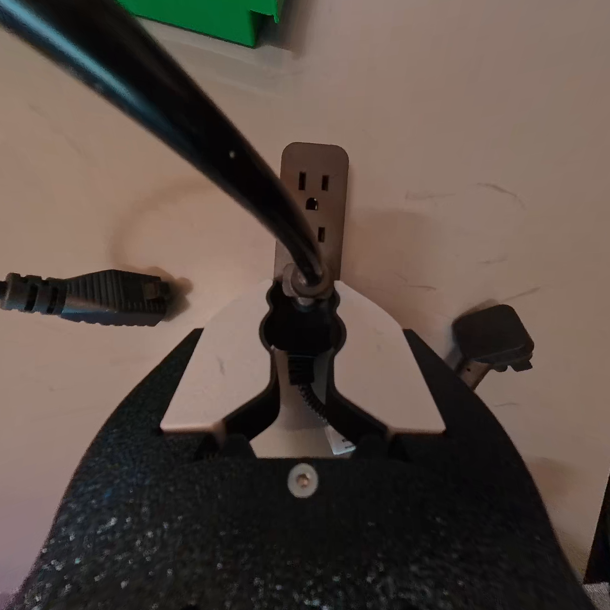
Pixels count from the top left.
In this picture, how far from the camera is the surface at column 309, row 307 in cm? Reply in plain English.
That's 11.4cm.
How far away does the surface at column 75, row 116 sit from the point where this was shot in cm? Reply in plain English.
The camera is 16.0cm from the surface at column 75, row 116.
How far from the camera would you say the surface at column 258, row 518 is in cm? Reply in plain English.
Approximately 4.4cm.
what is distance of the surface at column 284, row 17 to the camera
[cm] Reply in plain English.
Its depth is about 16.1cm.
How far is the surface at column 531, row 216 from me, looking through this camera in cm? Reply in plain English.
17.2cm from the camera.
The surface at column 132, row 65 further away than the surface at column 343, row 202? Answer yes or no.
No
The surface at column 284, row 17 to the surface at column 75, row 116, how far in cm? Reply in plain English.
Looks like 14.5cm.
